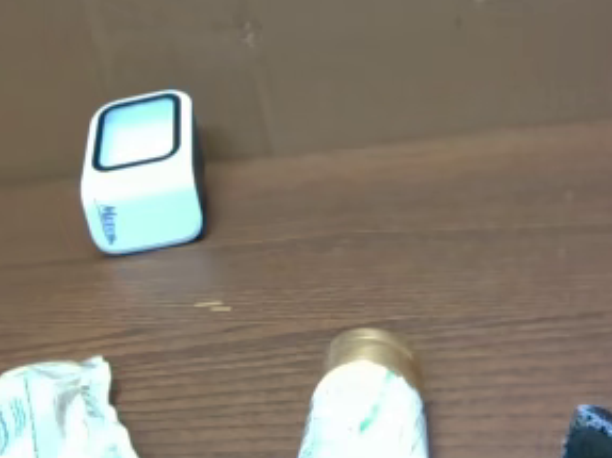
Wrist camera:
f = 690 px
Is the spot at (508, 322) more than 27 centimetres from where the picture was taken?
Yes

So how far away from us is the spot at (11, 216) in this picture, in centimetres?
64.1 centimetres

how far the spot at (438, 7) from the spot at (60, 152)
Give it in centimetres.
40.2 centimetres

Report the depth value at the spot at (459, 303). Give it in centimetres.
41.9 centimetres

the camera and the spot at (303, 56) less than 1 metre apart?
Yes

